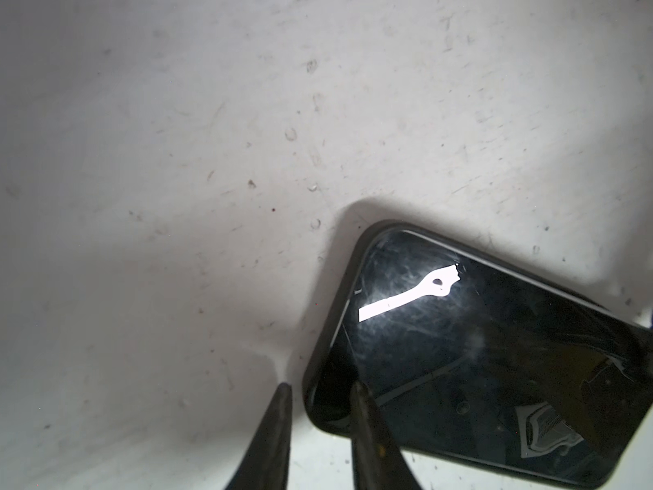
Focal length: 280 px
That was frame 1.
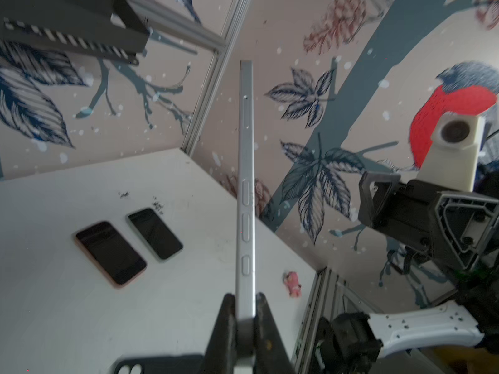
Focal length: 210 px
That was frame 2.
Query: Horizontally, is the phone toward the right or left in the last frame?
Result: left
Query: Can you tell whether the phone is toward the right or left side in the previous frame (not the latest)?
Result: right
